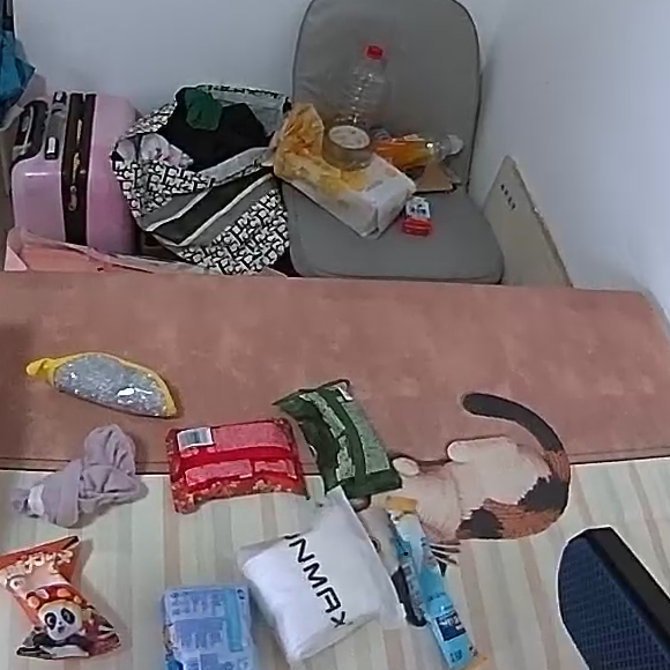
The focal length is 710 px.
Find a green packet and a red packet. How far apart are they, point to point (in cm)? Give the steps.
Green packet: at (341, 446), depth ≈ 61.2 cm
Red packet: at (232, 461), depth ≈ 60.7 cm
Difference in the image plane ≈ 9.5 cm
Depth difference = 61.2 - 60.7 = 0.5 cm
Straight-line distance = √(difference in the image plane² + depth difference²) = √(9.5² + 0.5²) = 9.5 cm
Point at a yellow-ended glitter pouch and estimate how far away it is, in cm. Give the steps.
Pixel: (110, 384)
Edges: (39, 358), (177, 404)
Size in pixels = √((177 - 39)² + (404 - 358)²) = 145 px
True size ≈ 13.5 cm
Distance = focal length × true size / size in pixels = 710 × 13.5 / 145 = 66.1 cm
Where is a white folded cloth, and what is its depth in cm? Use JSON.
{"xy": [320, 596], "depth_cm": 50.9}
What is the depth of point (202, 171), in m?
1.325
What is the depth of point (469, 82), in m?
1.344
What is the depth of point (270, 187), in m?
1.349
